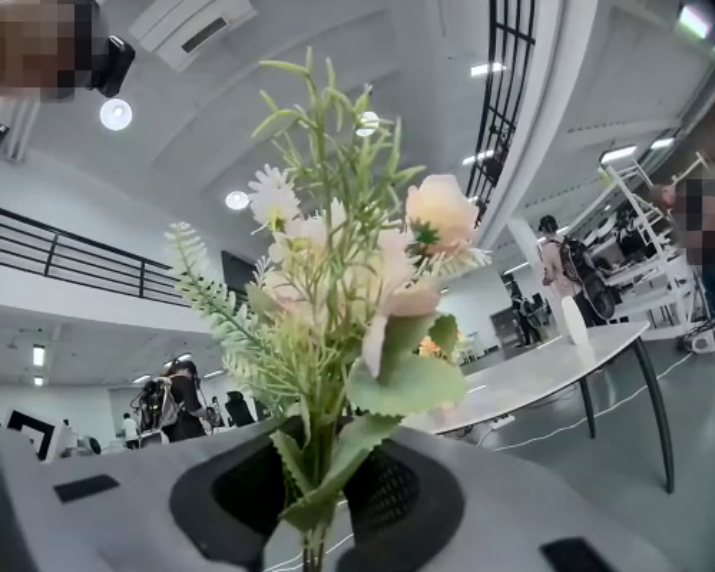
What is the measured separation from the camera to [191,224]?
4.415 metres

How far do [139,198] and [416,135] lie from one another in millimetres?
6865

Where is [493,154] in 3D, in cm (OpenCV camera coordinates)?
(244.8, -234.5, 336.1)

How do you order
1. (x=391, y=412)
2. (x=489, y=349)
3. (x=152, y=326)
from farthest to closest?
(x=489, y=349) > (x=152, y=326) > (x=391, y=412)

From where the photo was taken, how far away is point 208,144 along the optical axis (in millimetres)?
3569

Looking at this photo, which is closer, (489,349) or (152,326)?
(152,326)

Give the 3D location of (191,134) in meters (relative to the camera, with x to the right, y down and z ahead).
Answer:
(-3.170, -3.190, 3.163)

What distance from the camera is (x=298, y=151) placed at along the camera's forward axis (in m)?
4.824

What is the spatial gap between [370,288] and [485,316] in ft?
21.988

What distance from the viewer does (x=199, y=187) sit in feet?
13.977

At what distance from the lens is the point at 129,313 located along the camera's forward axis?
7.122 ft

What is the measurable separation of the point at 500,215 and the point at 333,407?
14.851 ft

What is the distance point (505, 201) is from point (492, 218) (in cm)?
61.0

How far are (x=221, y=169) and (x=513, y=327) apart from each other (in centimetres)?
856.9

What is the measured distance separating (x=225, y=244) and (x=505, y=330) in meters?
8.117

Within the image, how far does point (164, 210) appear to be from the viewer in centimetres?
379.6

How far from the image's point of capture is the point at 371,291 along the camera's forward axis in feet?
0.381

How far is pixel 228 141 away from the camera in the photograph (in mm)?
3773

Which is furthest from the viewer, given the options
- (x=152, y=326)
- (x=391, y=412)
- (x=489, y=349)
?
(x=489, y=349)

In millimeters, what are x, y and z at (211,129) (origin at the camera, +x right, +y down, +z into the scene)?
(-2798, -3280, 3332)

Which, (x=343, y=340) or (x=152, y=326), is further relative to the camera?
(x=152, y=326)

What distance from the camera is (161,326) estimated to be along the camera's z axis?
103.51 inches
